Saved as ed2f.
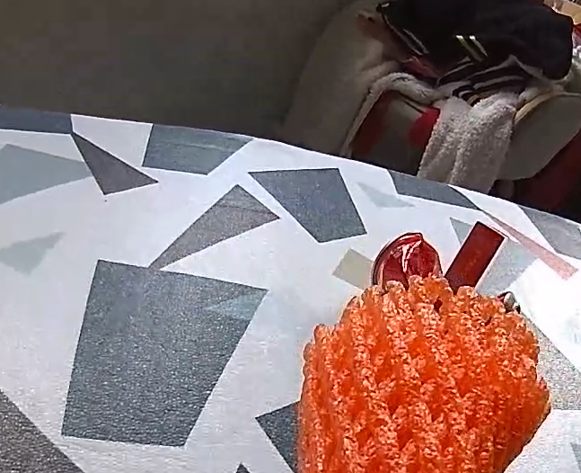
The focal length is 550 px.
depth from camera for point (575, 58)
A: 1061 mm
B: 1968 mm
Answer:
A
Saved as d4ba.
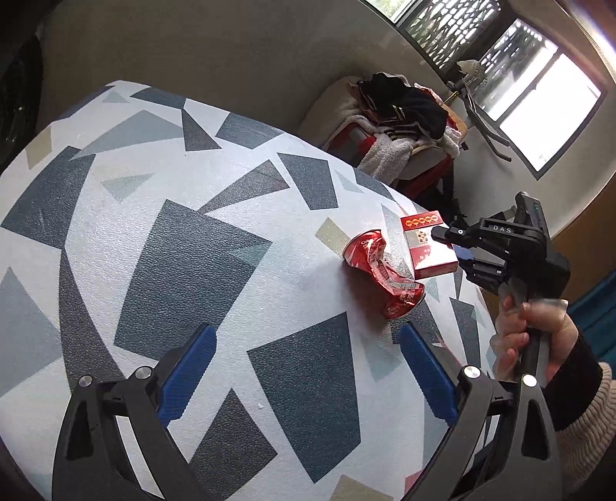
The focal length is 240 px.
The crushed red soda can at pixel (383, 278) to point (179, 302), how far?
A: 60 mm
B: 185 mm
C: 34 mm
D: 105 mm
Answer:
B
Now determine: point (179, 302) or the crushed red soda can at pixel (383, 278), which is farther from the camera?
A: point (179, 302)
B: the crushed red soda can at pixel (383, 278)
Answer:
B
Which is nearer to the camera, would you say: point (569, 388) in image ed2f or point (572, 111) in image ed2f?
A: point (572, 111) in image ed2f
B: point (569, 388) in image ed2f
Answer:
B
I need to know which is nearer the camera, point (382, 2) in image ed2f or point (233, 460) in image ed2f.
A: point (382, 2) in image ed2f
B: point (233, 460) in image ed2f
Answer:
B
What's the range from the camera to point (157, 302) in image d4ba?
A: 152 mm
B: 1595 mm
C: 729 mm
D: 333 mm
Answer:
A
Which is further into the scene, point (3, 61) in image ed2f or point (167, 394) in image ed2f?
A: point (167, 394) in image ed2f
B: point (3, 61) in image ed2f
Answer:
B
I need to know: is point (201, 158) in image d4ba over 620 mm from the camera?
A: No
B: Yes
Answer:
A
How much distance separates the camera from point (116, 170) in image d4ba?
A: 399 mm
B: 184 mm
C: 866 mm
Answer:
B
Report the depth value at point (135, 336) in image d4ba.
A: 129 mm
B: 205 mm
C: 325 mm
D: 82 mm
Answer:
A
